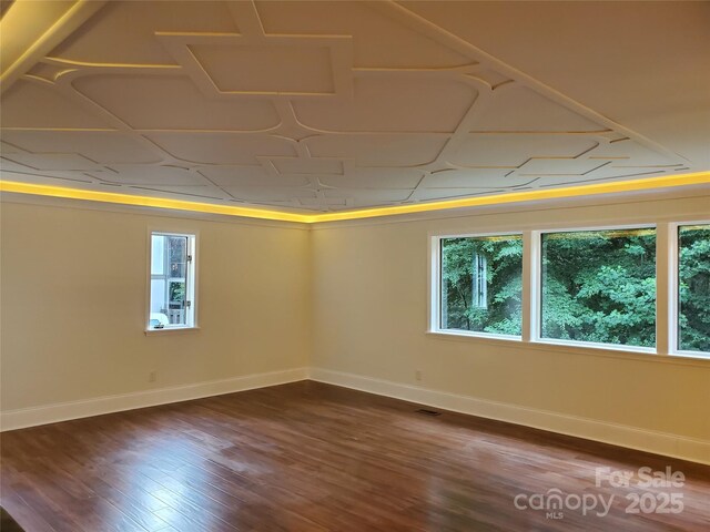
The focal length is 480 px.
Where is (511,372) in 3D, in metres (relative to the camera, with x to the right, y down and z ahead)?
(1.71, 1.16, 5.17)

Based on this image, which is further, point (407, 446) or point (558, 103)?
point (407, 446)

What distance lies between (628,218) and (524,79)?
119 inches

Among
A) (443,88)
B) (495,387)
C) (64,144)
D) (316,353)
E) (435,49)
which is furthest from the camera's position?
(316,353)

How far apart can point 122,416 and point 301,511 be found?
3.03 metres

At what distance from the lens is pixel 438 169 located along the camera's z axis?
3.83 m

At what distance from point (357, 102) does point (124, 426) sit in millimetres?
4257

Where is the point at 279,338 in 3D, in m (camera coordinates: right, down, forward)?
(-1.13, 1.08, 7.05)

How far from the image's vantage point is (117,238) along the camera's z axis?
543 cm

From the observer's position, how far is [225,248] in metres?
6.41

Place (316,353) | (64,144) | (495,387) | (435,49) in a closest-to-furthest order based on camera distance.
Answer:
1. (435,49)
2. (64,144)
3. (495,387)
4. (316,353)

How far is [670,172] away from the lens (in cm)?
390

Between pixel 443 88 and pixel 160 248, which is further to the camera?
pixel 160 248

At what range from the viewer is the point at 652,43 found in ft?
5.63

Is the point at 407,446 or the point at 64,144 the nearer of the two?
the point at 64,144

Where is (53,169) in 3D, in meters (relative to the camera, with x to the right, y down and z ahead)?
(-2.54, -0.82, 4.02)

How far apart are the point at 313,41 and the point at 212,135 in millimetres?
1407

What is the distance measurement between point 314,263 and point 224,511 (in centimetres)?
454

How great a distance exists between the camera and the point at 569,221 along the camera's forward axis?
478 centimetres

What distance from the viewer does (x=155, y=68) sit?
1.98m

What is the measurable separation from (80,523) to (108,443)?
1500 millimetres

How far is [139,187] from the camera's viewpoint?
485cm

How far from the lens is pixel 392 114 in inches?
99.1
